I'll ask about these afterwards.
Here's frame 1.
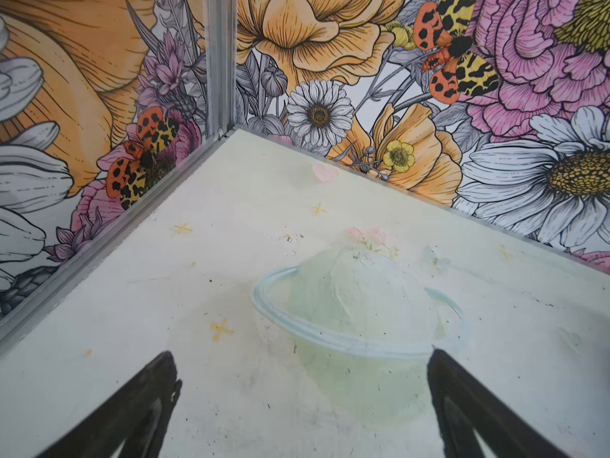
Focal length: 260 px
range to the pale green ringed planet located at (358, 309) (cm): 31
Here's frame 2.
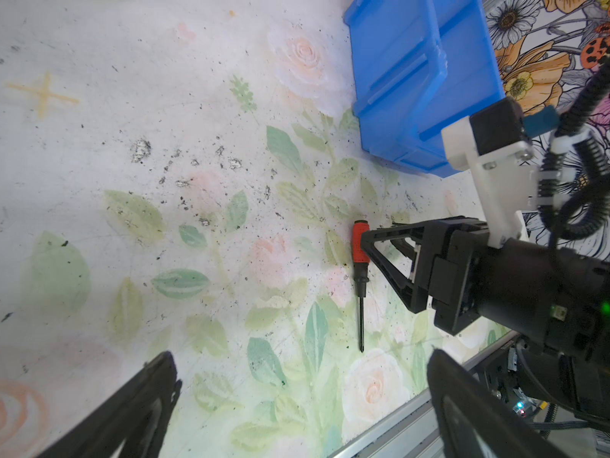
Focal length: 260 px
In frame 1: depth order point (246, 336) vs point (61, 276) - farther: point (61, 276)
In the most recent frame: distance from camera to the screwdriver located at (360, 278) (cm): 26
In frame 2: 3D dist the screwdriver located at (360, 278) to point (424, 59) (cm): 20
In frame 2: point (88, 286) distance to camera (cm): 16
